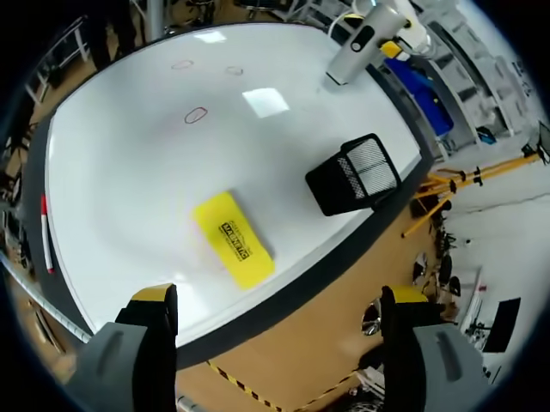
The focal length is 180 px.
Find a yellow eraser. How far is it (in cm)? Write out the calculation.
Position in the image: (220, 219)
Endpoints: (216, 252), (252, 229)
Size in pixels = sqrt((252 - 216)^2 + (252 - 229)^2) = 43 px
Real size: about 4.8 cm
Depth = focal length * real size / size in pixels = 180 * 4.8 / 43 = 20.1 cm
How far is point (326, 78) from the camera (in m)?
0.327
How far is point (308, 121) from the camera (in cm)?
28.4
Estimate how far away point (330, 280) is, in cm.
25.6
